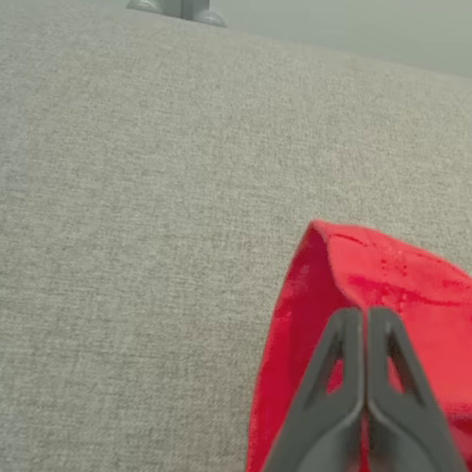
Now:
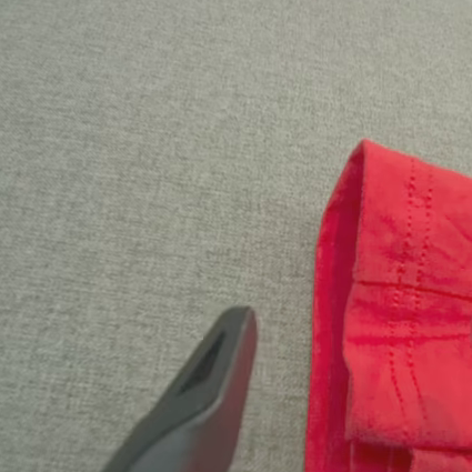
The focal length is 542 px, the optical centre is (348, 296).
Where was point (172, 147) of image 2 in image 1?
[95, 306]
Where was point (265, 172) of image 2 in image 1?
[196, 327]
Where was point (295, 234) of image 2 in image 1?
[226, 401]
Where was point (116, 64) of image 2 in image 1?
[39, 211]
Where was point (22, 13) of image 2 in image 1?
out of view
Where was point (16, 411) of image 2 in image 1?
out of view
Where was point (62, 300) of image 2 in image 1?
out of view
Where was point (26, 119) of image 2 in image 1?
out of view
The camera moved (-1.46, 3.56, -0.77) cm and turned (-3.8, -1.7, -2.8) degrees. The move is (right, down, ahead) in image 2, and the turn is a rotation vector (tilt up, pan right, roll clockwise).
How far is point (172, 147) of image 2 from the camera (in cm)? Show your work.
In image 1: (95, 306)
Lens distortion: small
Without the rotation = (95, 306) rotated by (3.8, 1.7, 2.8) degrees = (115, 258)
Disparity in y = 258 - 147 = 111 px
Pixels from centre = 258 - 296 = -38 px
Depth = (focal length * move down - pixels from centre * move ahead) / disparity = (542 * 3.56 - (-38) * (-0.77)) / 111 = (1929.52 - 29.26) / 111 = 1900.26 / 111 = 17.1 cm
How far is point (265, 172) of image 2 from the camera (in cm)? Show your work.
In image 1: (196, 327)
Lens distortion: small
Without the rotation = (196, 327) rotated by (3.8, 1.7, 2.8) degrees = (213, 284)
Disparity in y = 284 - 172 = 112 px
Pixels from centre = 284 - 296 = -12 px
Depth = (focal length * move down - pixels from centre * move ahead) / disparity = (542 * 3.56 - (-12) * (-0.77)) / 112 = (1929.52 - 9.24) / 112 = 1920.28 / 112 = 17.1 cm
